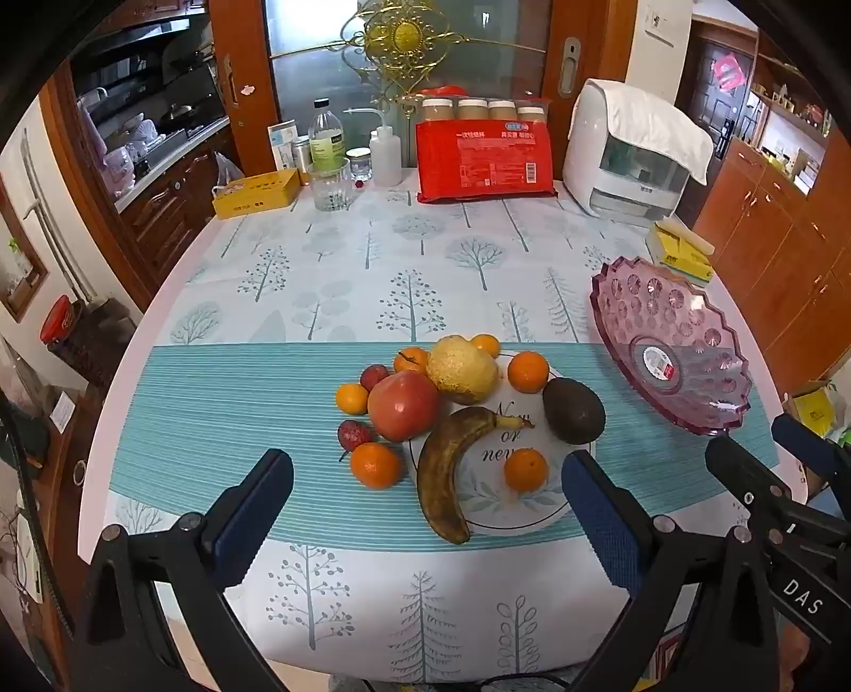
> Check which of the red packet and the yellow pear is farther from the camera.
The red packet.
> Give your best guess for how wide the red apple is.
Approximately 64mm.
> How far is the brown overripe banana near (447, 474) to the teal striped runner near (224, 405)?
Approximately 263mm.
> I need the width of the yellow pear.
Approximately 69mm.
> Out of the teal striped runner and the round white printed mat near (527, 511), which one is the farther away?
The teal striped runner.
> Work out how far the brown overripe banana is from the camera's viewpoint.
Approximately 268mm.
